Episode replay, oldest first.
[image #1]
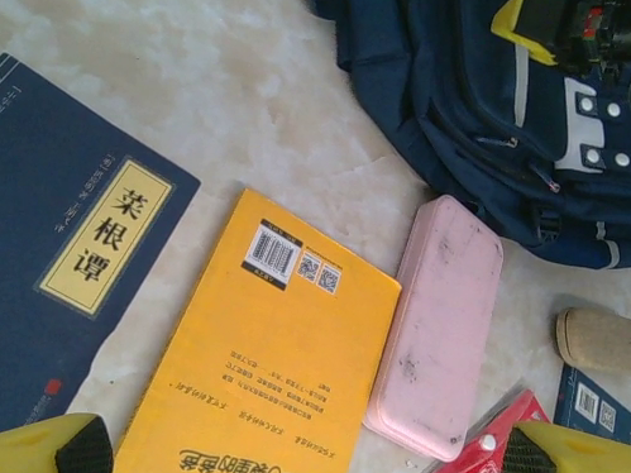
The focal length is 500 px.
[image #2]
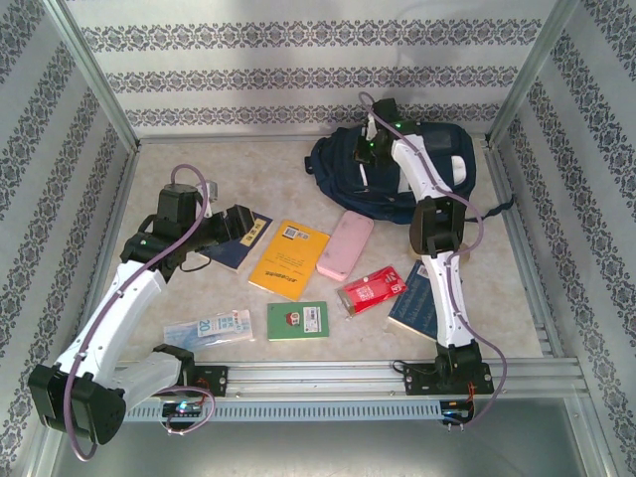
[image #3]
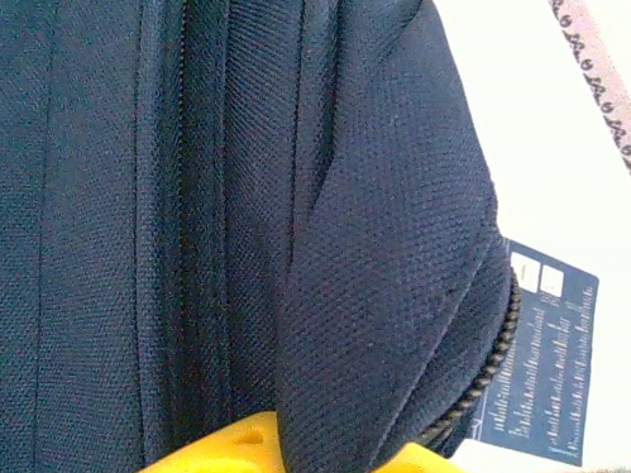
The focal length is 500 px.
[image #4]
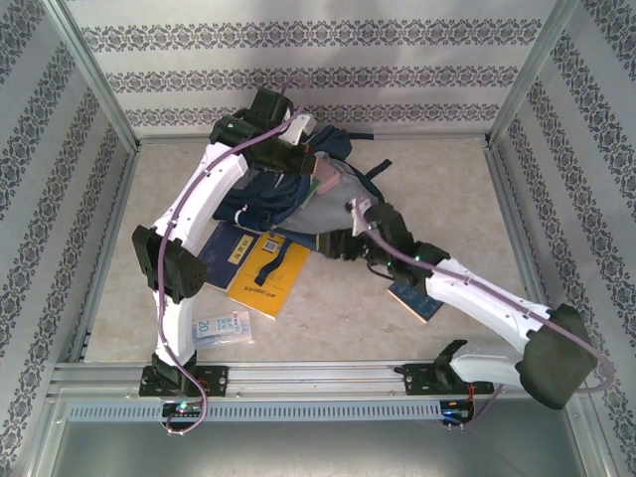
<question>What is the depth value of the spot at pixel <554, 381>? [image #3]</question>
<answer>17.9 inches</answer>
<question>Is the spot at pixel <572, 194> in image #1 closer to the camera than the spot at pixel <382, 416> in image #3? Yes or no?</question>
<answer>no</answer>
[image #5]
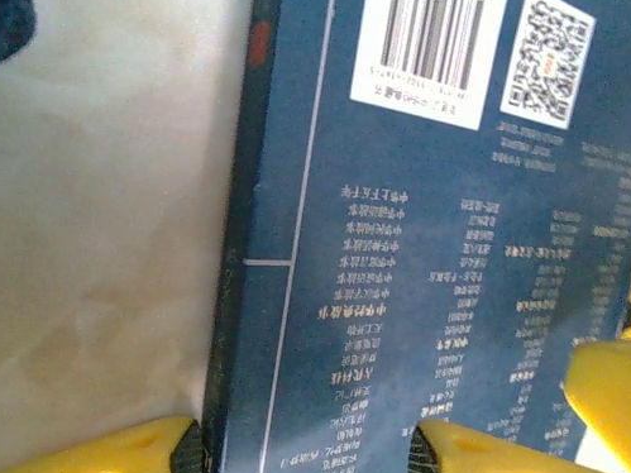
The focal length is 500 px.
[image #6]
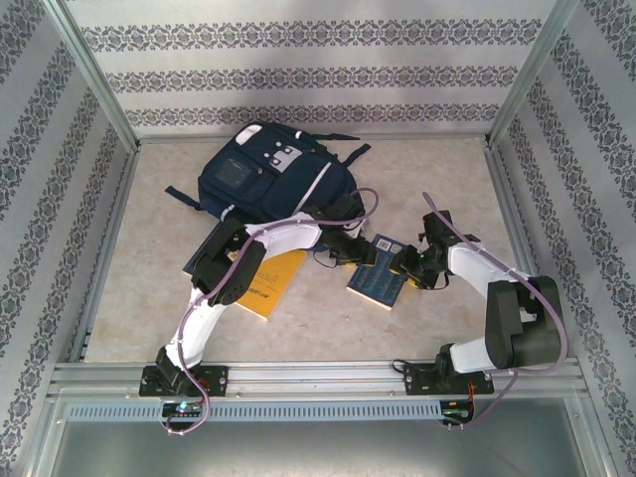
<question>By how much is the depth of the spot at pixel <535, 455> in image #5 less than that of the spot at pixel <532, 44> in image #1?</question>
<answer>12.5 inches</answer>
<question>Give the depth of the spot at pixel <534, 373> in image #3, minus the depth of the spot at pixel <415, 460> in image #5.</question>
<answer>14.1 inches</answer>
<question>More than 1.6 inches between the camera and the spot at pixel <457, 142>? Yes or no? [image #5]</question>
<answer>yes</answer>
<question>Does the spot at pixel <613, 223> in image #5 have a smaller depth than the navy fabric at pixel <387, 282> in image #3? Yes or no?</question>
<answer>no</answer>
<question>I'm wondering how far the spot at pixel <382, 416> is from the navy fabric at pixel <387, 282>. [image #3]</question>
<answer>0.7 inches</answer>
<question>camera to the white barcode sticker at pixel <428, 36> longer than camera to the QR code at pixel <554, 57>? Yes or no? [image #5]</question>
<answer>no</answer>
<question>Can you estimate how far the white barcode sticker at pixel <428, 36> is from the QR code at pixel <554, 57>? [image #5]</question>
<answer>1.5 inches</answer>
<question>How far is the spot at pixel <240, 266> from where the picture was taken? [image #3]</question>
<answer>3.9 inches</answer>
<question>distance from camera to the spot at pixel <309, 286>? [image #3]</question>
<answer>2.8 inches</answer>
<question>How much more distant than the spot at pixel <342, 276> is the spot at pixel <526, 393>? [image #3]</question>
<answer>14.5 inches</answer>
